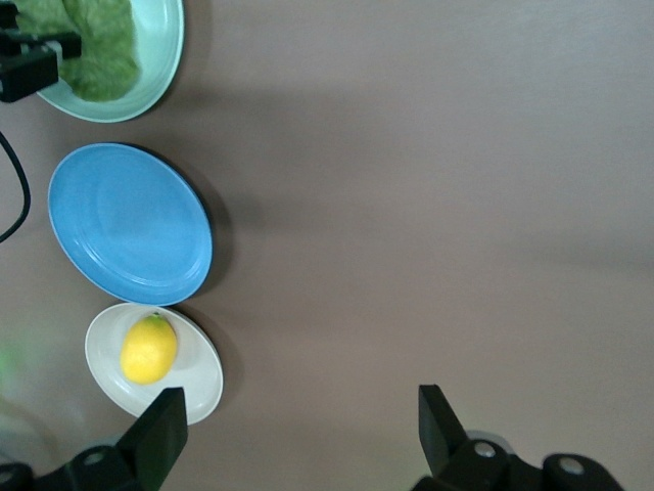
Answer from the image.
Question: To put the lettuce at the lemon, which way in the frame must it move? Answer with up or down.
Answer: down

Question: If we want the gripper farther from the lemon, do we nudge it right or left?
Answer: right

Question: Moving 13 centimetres along the pointing direction, do the gripper's fingertips undershoot the lemon? Write 1 for yes and 0 for no.
Answer: 1

Question: Is the claw right of the lettuce? Write 1 for yes and 0 for no.
Answer: 1

Question: Does a forward move of 10 centimetres take the gripper's fingertips past the lettuce? Write 1 for yes and 0 for no.
Answer: 0

